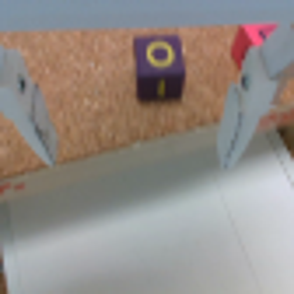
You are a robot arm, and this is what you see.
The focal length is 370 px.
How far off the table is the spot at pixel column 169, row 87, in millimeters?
18 millimetres.
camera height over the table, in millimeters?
246 millimetres.
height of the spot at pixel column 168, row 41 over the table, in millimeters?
34 millimetres.
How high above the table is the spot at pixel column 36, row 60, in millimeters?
0 millimetres.
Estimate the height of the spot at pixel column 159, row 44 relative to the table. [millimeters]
34 millimetres.
